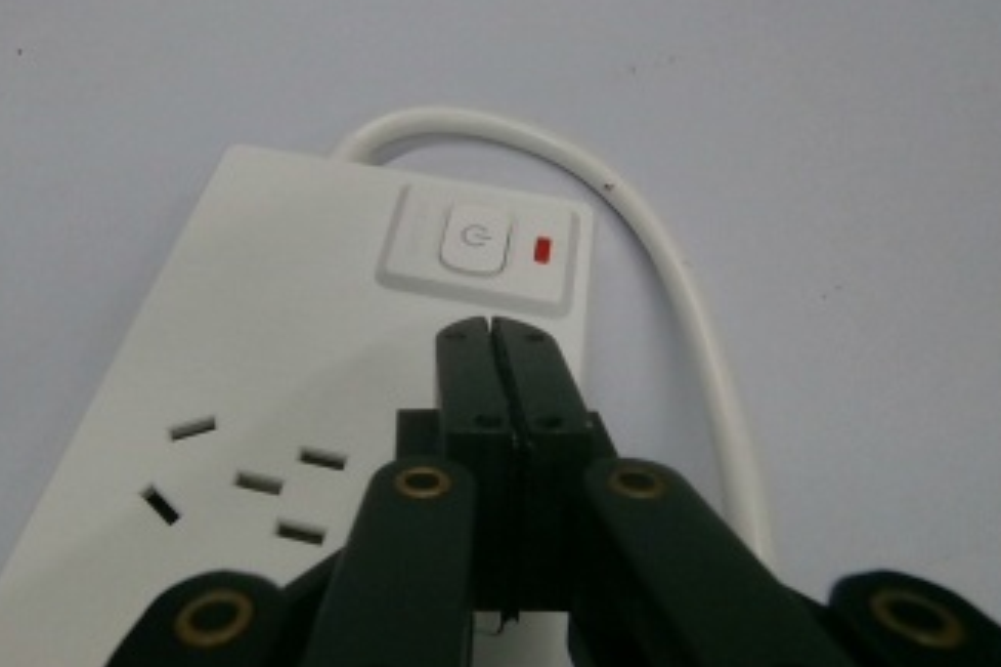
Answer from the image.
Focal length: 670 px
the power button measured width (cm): 1.3
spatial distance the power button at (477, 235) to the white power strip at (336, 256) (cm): 2.9
